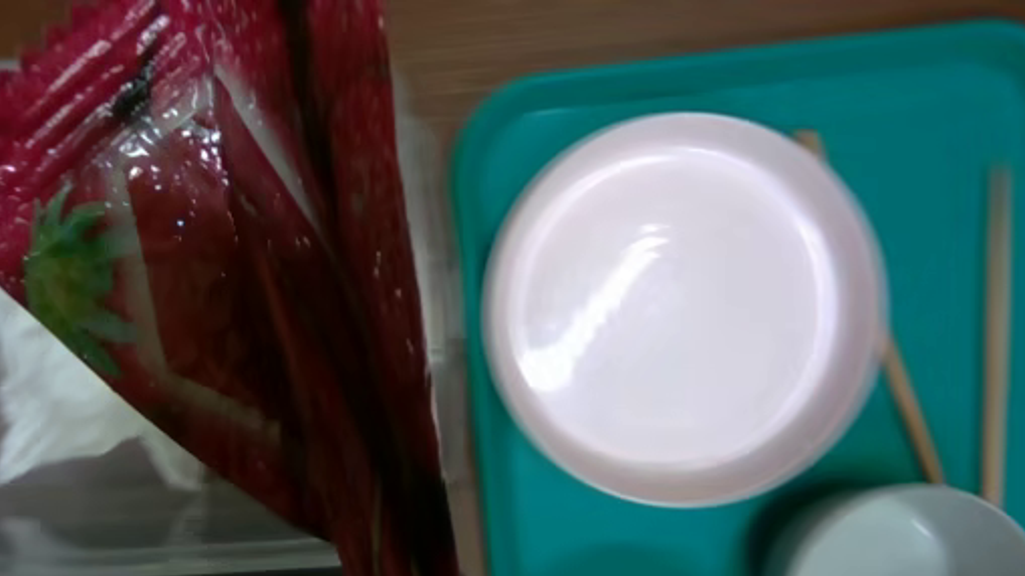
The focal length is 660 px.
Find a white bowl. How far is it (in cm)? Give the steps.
Pixel: (683, 274)
Edges: (484, 309), (883, 309)
Size in the image = 883 - 484 = 399 px
Actual size: about 19.1 cm
Distance from the camera = focal length * actual size / size in the image = 660 * 19.1 / 399 = 31.6 cm
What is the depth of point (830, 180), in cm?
30.4
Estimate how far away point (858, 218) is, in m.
0.306
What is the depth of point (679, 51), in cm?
32.3
